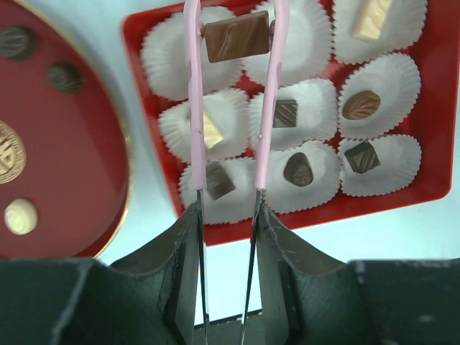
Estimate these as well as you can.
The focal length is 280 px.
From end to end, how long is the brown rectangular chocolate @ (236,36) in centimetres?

approx. 3.3 centimetres

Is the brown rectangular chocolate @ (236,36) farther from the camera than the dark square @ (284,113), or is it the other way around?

the dark square

